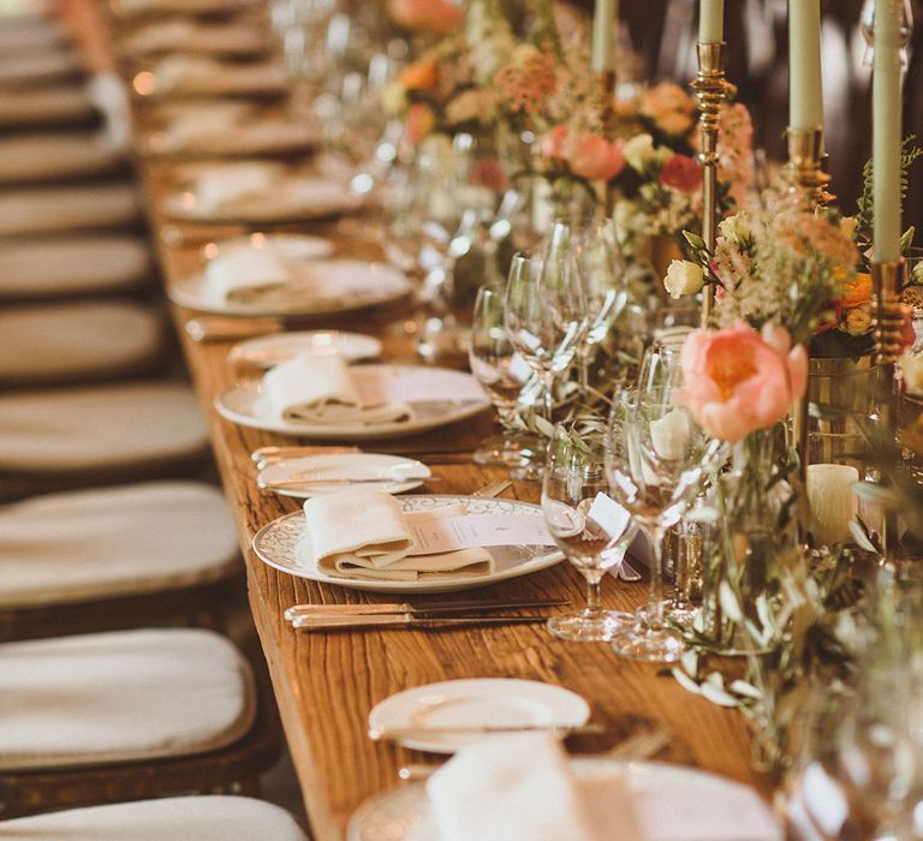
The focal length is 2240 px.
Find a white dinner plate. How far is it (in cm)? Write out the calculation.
Pixel: (506, 558)
Opposite edges: (254, 550), (557, 550)
Apparent size = 557 - 254 = 303 px
Actual size ≈ 25.7 cm
Distance = focal length * actual size / apparent size = 2240 * 25.7 / 303 = 190.0 cm
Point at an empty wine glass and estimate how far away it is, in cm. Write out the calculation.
Pixel: (654, 482)
Opposite edges: (651, 660), (656, 345)
Apparent size = sqrt((656 - 651)^2 + (660 - 345)^2) = 315 px
Actual size ≈ 24.2 cm
Distance = focal length * actual size / apparent size = 2240 * 24.2 / 315 = 172.1 cm
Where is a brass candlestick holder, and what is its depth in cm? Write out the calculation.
Pixel: (817, 196)
Opposite edges: (803, 484), (810, 131)
Apparent size = sqrt((810 - 803)^2 + (484 - 131)^2) = 353 px
Actual size ≈ 27.0 cm
Distance = focal length * actual size / apparent size = 2240 * 27.0 / 353 = 171.3 cm
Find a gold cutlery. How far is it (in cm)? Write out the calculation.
Pixel: (421, 608)
Opposite edges: (286, 613), (567, 601)
Apparent size = sqrt((567 - 286)^2 + (613 - 601)^2) = 281 px
Actual size ≈ 22.8 cm
Distance = focal length * actual size / apparent size = 2240 * 22.8 / 281 = 181.8 cm
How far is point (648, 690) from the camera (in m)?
1.68
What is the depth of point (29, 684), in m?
2.32
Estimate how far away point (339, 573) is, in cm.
184.4
